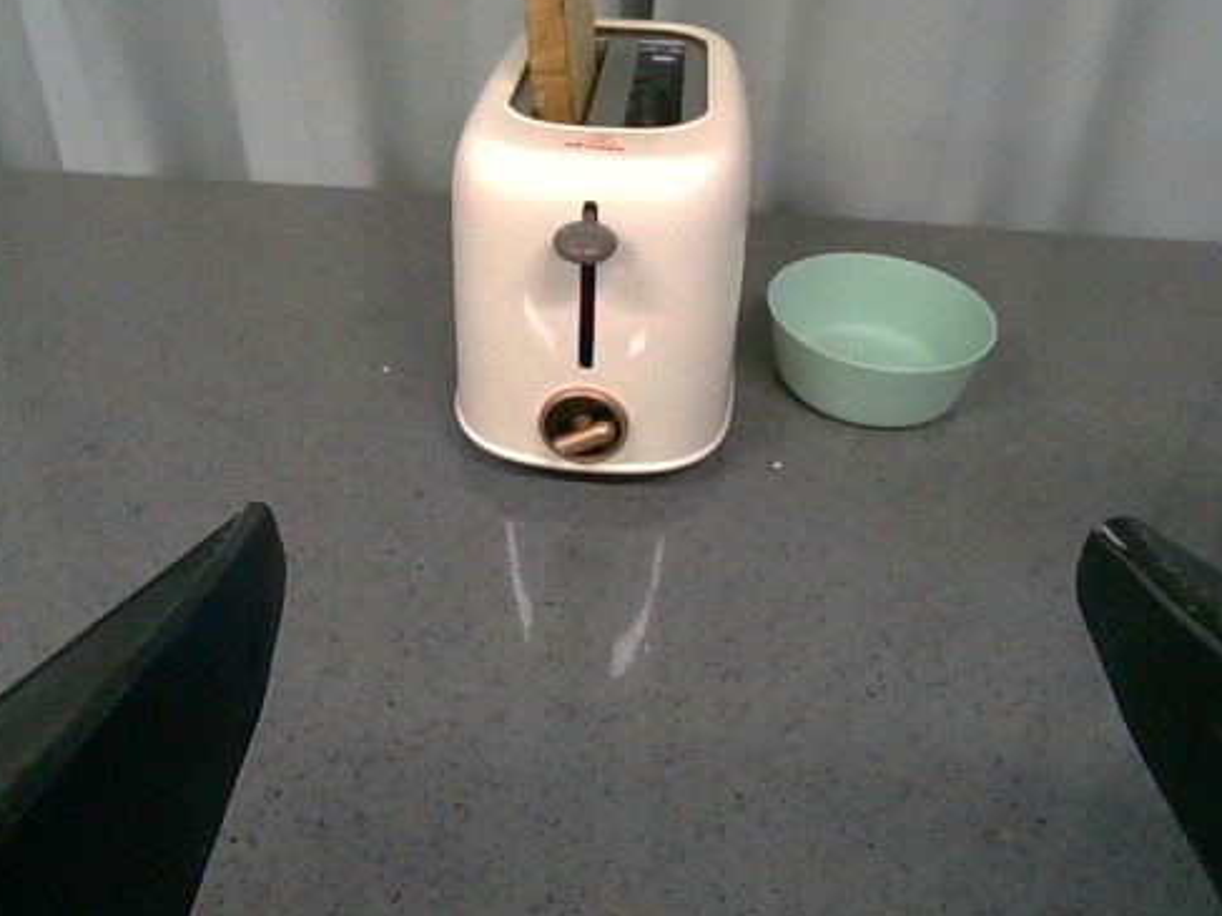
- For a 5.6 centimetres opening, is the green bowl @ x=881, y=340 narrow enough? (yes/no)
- no
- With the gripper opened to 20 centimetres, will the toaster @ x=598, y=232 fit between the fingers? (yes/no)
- yes
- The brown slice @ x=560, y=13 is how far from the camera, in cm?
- About 43.4 centimetres from the camera.
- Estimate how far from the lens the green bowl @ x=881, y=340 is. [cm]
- 58.4 centimetres or so.
